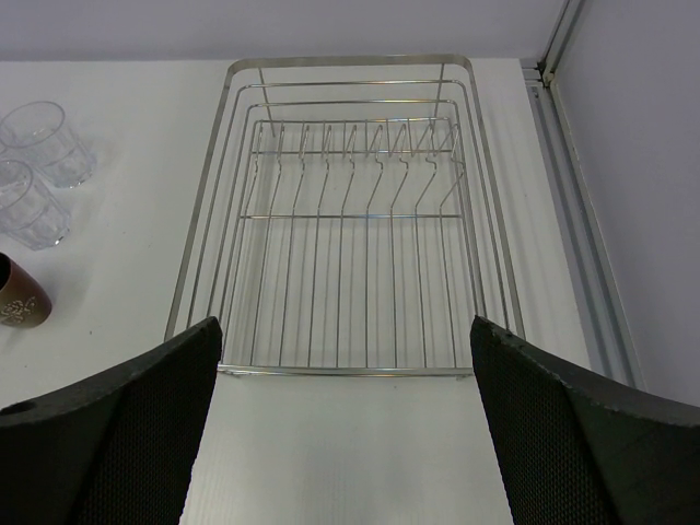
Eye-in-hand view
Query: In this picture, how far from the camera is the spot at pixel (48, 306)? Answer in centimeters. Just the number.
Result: 50.1
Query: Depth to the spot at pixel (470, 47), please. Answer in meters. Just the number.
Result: 0.707
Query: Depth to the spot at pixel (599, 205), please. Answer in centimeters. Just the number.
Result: 55.3
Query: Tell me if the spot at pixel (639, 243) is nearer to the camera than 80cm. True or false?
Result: true
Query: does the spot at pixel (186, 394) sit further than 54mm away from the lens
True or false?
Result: true
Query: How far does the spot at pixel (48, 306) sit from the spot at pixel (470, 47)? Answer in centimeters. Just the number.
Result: 72.4
